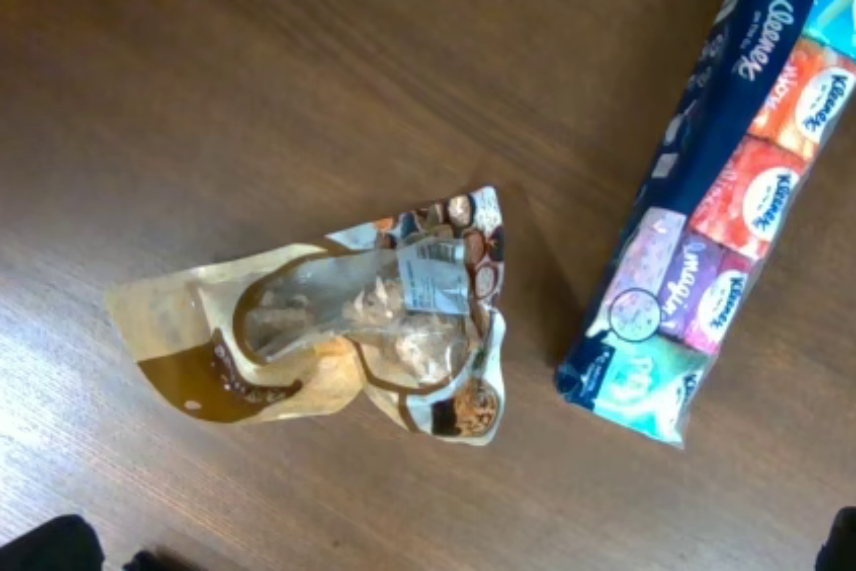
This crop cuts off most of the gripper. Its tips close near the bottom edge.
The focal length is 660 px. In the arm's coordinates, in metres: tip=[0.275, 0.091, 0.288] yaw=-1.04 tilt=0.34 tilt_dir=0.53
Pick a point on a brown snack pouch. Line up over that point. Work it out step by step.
Brown snack pouch: pixel (272, 331)
Spot straight below the gripper: (491, 328)
Error right in the picture ≈ -0.120 m
Error up in the picture ≈ -0.004 m
Picture right, in the arm's axes = (cos(yaw), sin(yaw)) = (cos(-1.04), sin(-1.04)) = (0.506, -0.862)
Picture up, in the arm's axes = (-sin(yaw), cos(yaw)) = (0.862, 0.506)
Move = error right × picture right + error up × picture up = -0.120 × (0.506, -0.862) + (-0.004) × (0.862, 0.506) = (-0.064, 0.101) m
Target = tip + move = (0.275, 0.091) + (-0.064, 0.101) = (0.211, 0.192) m
Distance to move = √((-0.064)² + 0.101²) = 0.120 m
Already lined up (within 0.02 m)? 0.120 ≥ 0.02, so no
